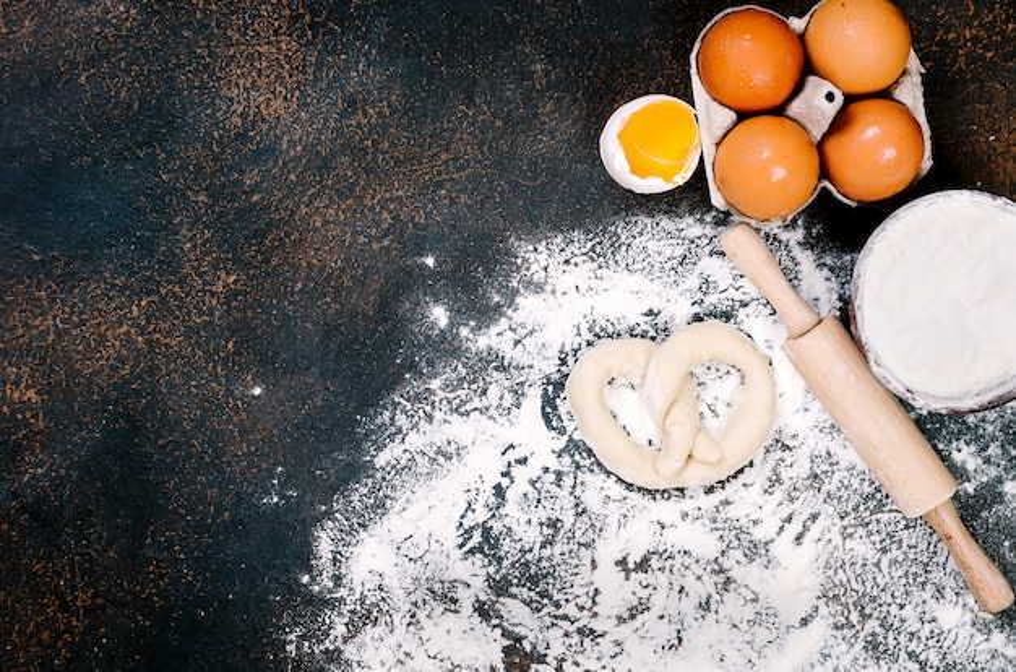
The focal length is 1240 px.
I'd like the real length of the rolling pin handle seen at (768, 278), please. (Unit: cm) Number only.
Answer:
5.5
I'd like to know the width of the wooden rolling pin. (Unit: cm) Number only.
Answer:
2.6
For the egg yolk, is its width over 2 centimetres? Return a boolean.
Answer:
true
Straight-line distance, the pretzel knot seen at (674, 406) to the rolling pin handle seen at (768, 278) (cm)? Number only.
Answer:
7.0
